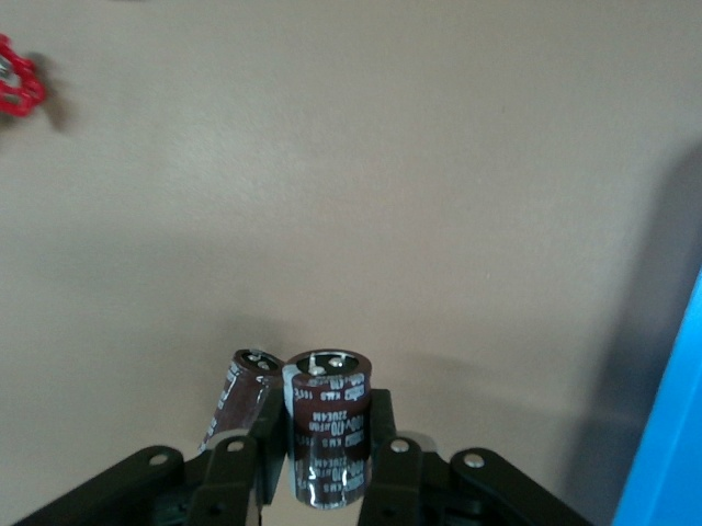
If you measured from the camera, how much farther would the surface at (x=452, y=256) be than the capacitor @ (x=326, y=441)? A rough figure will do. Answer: That's about 0.10 meters.
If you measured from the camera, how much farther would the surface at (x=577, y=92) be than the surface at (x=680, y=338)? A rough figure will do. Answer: That's about 0.03 meters.
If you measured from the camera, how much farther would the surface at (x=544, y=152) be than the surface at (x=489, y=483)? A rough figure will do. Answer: That's about 0.13 meters.
